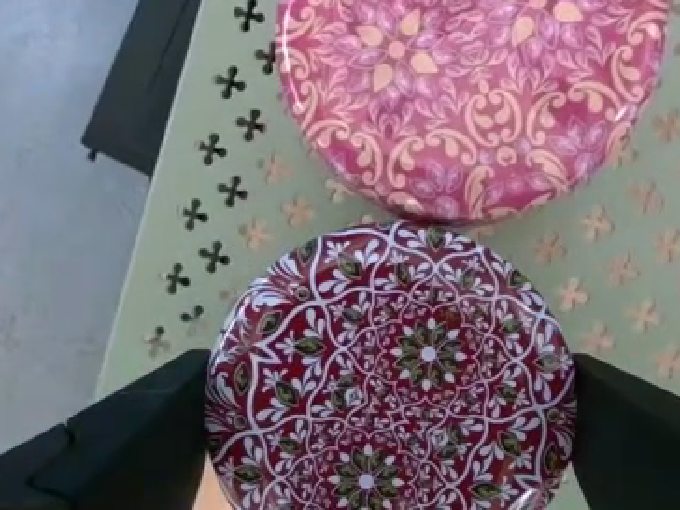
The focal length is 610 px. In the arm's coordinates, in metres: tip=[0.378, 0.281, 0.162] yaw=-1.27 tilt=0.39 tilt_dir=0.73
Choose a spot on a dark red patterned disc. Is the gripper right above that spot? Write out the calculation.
Dark red patterned disc: at (391, 406)
Spot straight below the gripper: (384, 378)
Offset right in the image ≈ 0.003 m
Offset up in the image ≈ -0.001 m
Image right, in the arm's axes = (cos(yaw), sin(yaw)) = (cos(-1.27), sin(-1.27)) = (0.296, -0.955)
Image up, in the arm's axes = (-sin(yaw), cos(yaw)) = (0.955, 0.296)
Move = offset right × image right + offset up × image up = 0.003 × (0.296, -0.955) + (-0.001) × (0.955, 0.296) = (0.000, -0.003) m
New position = tip + move = (0.378, 0.281) + (0.000, -0.003) = (0.378, 0.278) m
Distance to move = √(0.000² + (-0.003)²) = 0.003 m
Lined up (within 0.02 m)? 0.003 < 0.02, so yes
